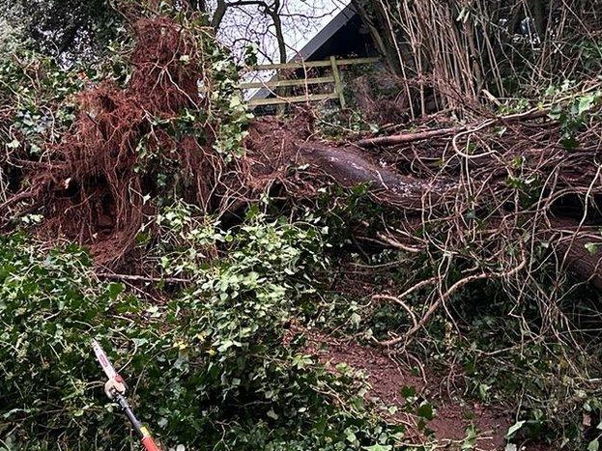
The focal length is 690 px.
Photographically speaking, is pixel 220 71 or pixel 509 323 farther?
pixel 220 71

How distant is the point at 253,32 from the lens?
1396 centimetres

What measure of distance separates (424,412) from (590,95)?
8.60ft

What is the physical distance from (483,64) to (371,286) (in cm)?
377

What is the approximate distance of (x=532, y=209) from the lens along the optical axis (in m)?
5.43

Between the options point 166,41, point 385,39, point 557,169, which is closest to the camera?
point 557,169

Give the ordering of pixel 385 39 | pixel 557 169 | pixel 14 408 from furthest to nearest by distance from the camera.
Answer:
pixel 385 39 > pixel 557 169 > pixel 14 408

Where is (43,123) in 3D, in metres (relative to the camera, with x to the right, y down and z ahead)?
(-2.78, -1.11, 7.27)

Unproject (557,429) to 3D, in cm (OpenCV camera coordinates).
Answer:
(173, 138, 472)

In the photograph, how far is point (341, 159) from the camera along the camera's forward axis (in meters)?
6.54

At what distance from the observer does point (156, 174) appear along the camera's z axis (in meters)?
6.51

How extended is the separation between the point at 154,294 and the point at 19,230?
143 cm

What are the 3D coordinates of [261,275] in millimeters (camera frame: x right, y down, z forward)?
(-279, 352, 4782)

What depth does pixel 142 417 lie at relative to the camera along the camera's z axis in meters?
4.29

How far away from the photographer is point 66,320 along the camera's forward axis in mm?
4444

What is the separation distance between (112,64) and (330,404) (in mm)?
4278

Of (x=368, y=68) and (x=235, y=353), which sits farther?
(x=368, y=68)

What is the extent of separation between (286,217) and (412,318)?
4.82 feet

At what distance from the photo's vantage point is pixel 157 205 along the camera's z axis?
20.9ft

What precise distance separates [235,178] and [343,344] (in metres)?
1.97

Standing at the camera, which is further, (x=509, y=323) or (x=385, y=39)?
(x=385, y=39)

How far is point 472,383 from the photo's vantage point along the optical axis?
5169 mm

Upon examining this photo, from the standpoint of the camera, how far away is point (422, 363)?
17.7ft
